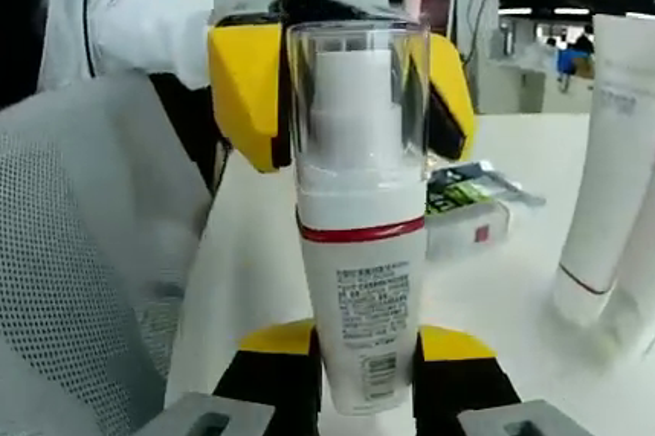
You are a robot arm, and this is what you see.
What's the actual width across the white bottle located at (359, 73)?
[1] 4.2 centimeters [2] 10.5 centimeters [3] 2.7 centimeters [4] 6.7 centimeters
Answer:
3
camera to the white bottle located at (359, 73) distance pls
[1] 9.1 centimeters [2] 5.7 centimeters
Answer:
2
